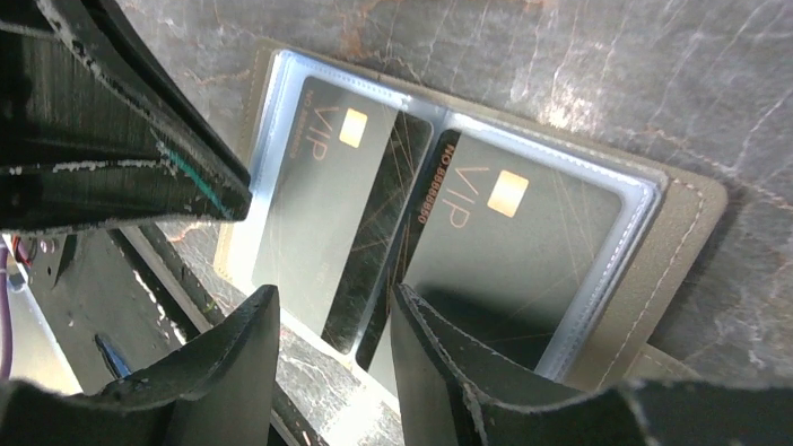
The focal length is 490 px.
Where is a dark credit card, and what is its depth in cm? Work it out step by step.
Location: (512, 221)
Edge pixels: (419, 200), (579, 284)
Apparent size = √((579 - 419)² + (284 - 200)²) = 181 px
Physical size ≈ 5.0 cm
Depth = focal length × physical size / apparent size = 490 × 5.0 / 181 = 13.5 cm
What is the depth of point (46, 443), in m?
0.037
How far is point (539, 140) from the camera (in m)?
0.130
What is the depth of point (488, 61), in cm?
14.4
